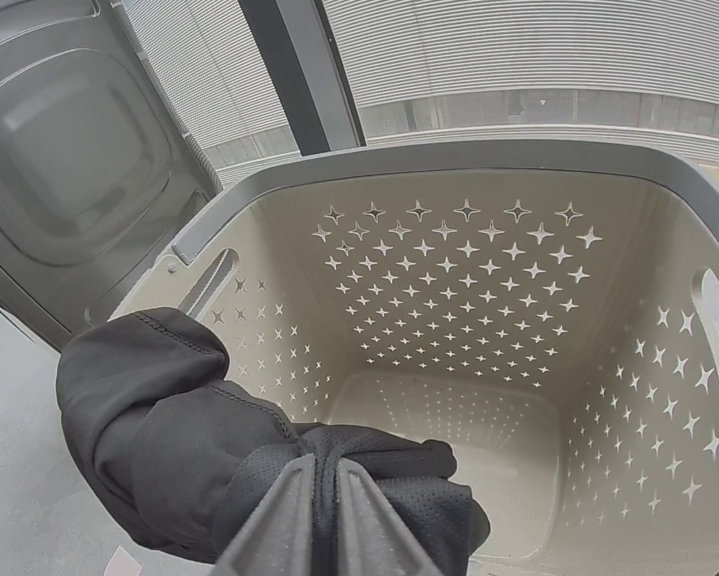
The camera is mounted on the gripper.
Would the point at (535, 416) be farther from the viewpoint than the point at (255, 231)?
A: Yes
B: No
A: Yes

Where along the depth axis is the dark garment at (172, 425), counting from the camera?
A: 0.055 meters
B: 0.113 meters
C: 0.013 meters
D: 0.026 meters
B: 0.113 meters

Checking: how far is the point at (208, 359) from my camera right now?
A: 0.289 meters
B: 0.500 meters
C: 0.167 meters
C: 0.167 meters

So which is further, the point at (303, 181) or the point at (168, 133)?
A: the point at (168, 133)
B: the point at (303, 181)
A: the point at (168, 133)

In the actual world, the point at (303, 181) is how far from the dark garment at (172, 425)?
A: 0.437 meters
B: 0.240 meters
B: 0.240 meters

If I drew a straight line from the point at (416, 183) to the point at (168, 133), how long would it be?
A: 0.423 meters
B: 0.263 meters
A: 0.423 meters

